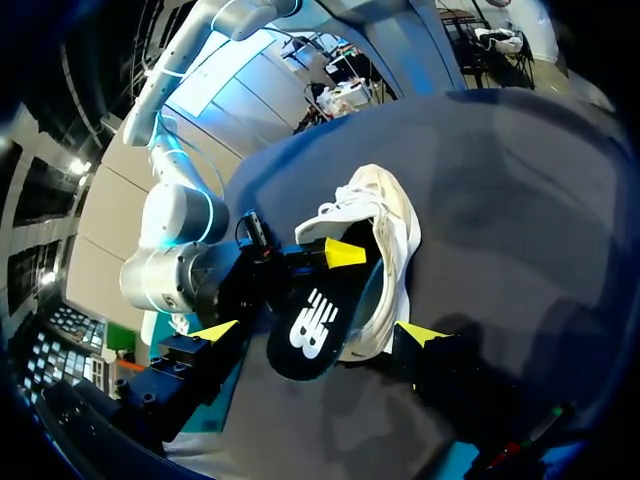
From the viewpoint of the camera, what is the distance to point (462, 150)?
269mm

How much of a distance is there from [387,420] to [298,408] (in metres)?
0.149

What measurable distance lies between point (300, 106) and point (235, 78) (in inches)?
39.26

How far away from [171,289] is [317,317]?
7.07 inches

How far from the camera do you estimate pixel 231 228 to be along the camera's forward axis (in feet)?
2.266

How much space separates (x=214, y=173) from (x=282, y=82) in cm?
152.2

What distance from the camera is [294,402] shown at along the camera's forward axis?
0.899 feet

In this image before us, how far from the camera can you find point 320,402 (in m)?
0.250

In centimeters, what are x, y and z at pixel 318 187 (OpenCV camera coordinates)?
(0.1, -13.0, 46.7)

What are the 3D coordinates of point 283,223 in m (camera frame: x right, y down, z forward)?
(-0.082, -0.051, 0.494)

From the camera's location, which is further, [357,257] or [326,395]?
[326,395]

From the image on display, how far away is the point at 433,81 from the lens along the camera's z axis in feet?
1.694

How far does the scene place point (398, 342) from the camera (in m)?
0.095

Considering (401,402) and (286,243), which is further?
(286,243)

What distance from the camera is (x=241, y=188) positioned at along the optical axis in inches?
31.61

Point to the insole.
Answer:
(301,339)

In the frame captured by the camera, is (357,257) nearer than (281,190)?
Yes

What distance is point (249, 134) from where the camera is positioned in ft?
6.647
